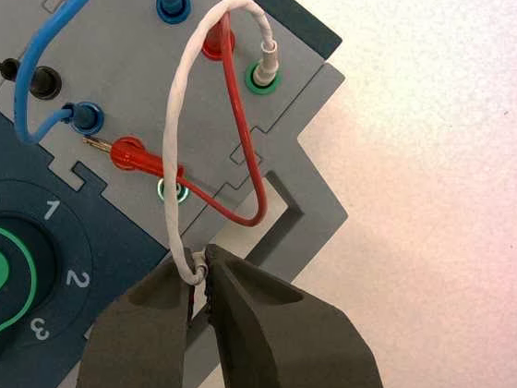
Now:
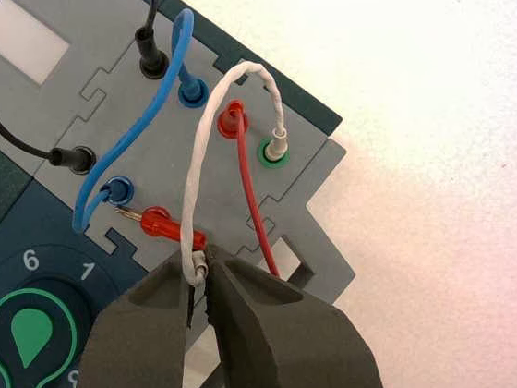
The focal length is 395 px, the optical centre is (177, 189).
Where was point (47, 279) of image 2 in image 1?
[6, 218]
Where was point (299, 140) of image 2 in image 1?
[292, 64]
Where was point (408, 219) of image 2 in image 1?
[402, 168]
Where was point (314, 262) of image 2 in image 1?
[303, 202]
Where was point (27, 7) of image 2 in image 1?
out of view
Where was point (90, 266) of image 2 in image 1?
[54, 204]
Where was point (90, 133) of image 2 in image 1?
[55, 52]
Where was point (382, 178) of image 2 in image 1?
[377, 124]
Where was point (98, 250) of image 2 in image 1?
[63, 186]
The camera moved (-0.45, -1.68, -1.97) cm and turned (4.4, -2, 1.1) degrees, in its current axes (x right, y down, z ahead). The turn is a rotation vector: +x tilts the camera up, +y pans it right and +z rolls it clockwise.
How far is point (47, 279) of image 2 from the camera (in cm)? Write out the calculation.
Match in image 1: (6, 218)
Lens distortion: small
With the camera's turn undone = (6, 218) rotated by (-4.4, 2, -1.1) degrees = (22, 251)
Parallax in y = 251 - 279 = -28 px
Pixels from centre = 251 - 189 = 62 px
Depth = (focal length · move down - pixels from centre · move ahead) / parallax = (395 · (-1.68) - 62 · (-1.97)) / (-28) = (-663.6 - (-122.14)) / (-28) = -541.46 / (-28) = 19.3 cm
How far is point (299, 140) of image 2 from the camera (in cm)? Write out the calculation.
Match in image 1: (292, 64)
Lens distortion: small
With the camera's turn undone = (292, 64) rotated by (-4.4, 2, -1.1) degrees = (302, 93)
Parallax in y = 93 - 140 = -47 px
Pixels from centre = 93 - 189 = -96 px
Depth = (focal length · move down - pixels from centre · move ahead) / parallax = (395 · (-1.68) - (-96) · (-1.97)) / (-47) = (-663.6 - 189.12) / (-47) = -852.72 / (-47) = 18.1 cm
